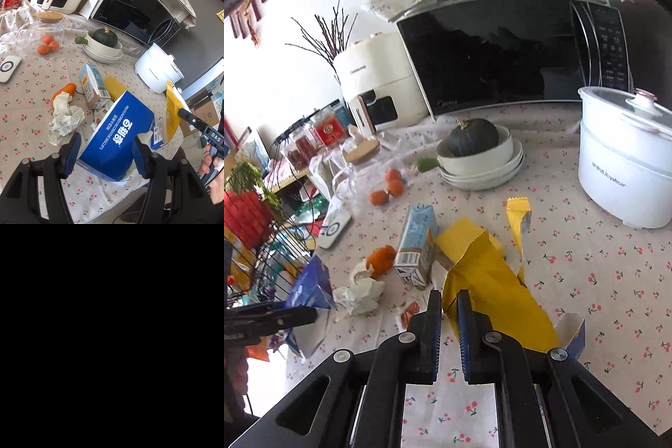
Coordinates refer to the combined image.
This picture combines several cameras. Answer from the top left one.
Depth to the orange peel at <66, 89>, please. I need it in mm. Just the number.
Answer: 210
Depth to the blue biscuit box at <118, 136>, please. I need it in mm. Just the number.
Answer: 101
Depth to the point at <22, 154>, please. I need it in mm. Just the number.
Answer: 131
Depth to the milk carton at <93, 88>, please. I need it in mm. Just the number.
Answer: 232
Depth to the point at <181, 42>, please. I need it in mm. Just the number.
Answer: 520
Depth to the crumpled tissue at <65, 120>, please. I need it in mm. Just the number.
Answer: 166
